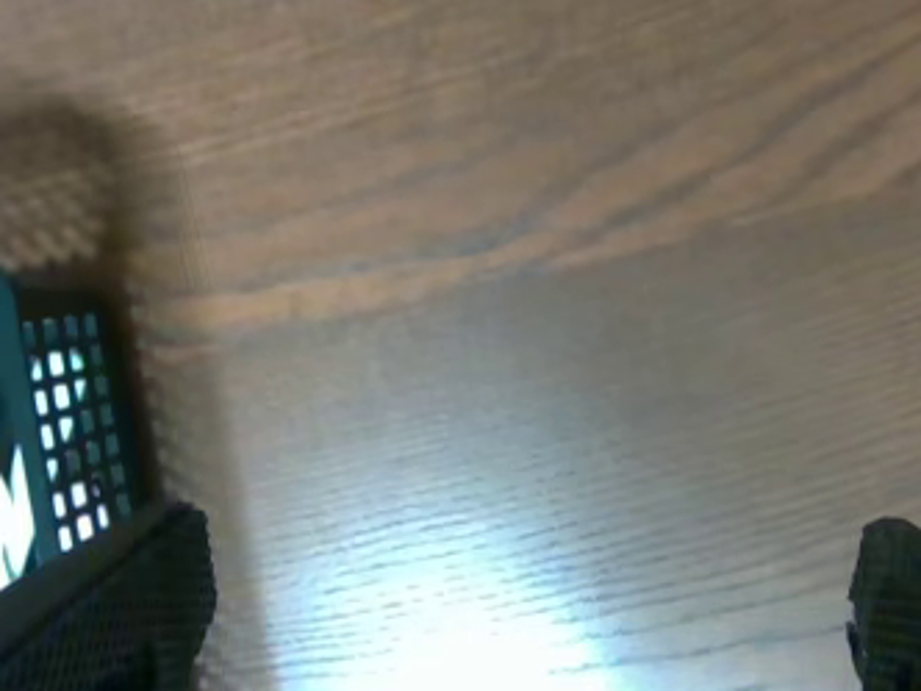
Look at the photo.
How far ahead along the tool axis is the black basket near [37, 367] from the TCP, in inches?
7.7 in
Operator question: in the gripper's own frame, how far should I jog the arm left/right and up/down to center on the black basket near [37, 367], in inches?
left by 6.8 in; down by 3.8 in
